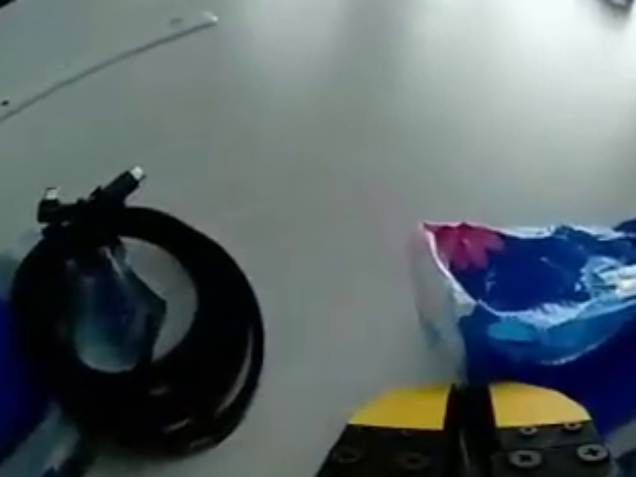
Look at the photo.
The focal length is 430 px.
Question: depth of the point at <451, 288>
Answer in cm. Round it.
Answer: 12

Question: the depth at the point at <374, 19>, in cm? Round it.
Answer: 39

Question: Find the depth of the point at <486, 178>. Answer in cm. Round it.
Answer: 22

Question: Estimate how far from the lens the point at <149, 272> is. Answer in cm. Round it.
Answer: 19

